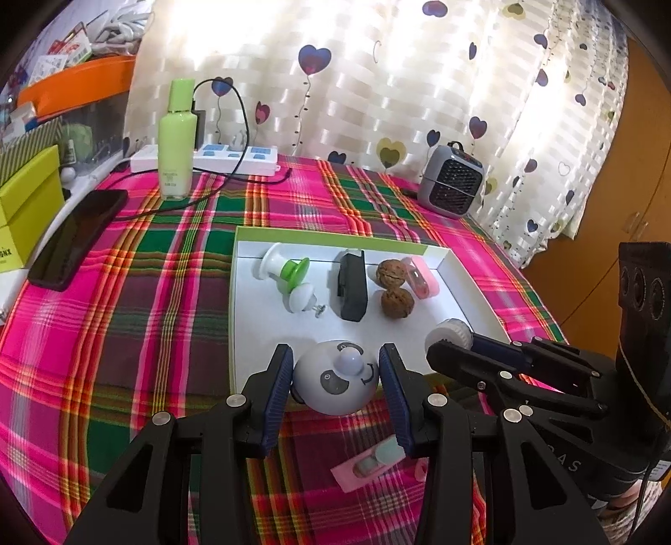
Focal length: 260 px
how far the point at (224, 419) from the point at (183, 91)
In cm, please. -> About 30.6 cm.
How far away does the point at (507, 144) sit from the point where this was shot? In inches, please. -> Looks like 20.4 in.
